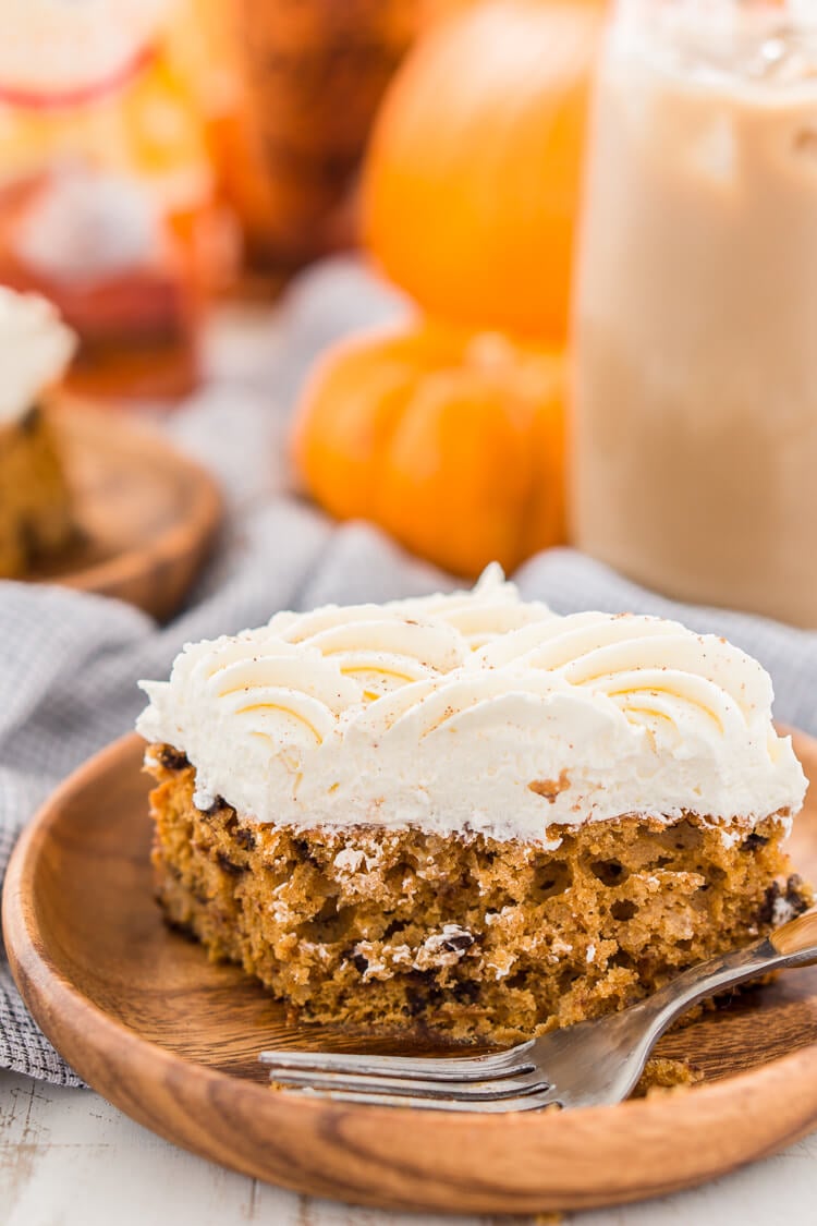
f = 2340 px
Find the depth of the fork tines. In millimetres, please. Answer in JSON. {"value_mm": 319}
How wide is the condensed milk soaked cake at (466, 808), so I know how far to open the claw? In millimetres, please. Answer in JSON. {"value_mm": 91}
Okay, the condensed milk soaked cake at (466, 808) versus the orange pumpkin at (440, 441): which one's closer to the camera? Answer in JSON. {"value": "condensed milk soaked cake"}
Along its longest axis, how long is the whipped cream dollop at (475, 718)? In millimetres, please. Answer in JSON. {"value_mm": 91}
